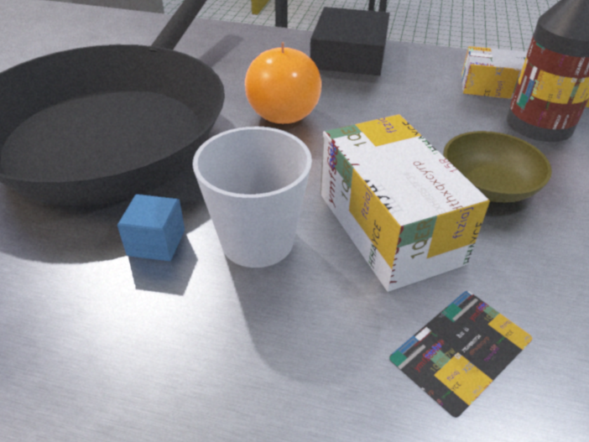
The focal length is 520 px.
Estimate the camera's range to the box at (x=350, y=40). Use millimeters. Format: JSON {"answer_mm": 594}
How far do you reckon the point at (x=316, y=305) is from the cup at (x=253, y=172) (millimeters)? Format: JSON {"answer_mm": 115}
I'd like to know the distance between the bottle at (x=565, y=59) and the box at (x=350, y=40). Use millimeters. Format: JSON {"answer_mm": 232}
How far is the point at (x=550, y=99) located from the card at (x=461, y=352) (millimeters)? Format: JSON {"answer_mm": 283}
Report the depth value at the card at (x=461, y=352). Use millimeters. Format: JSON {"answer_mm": 337}
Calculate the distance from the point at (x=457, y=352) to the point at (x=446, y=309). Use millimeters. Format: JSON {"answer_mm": 34}
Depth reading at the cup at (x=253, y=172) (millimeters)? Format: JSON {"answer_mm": 405}
